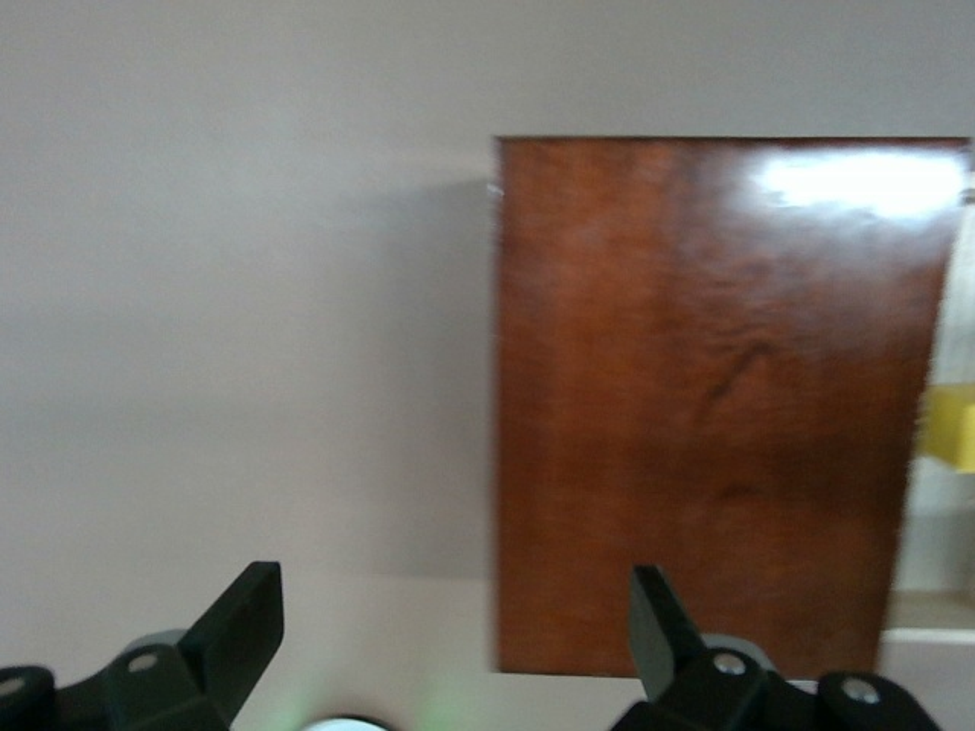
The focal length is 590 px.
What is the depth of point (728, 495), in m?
0.362
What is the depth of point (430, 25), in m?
0.509
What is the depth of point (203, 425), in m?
0.600
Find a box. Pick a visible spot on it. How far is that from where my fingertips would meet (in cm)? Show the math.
Where the fingertips would meet: pixel (455, 595), depth ~ 16.4 cm
Box: pixel (952, 427), depth ~ 41.0 cm
Forward = object depth - fingertip depth = 41.0 - 16.4 = 24.6 cm
Right of the fingertips ~ 33.3 cm
Down from the fingertips ~ -2.4 cm
Distance = sqrt(forward**2 + right**2 + down**2) = sqrt(24.6**2 + 33.3**2 + (-2.4)**2) = 41.5 cm
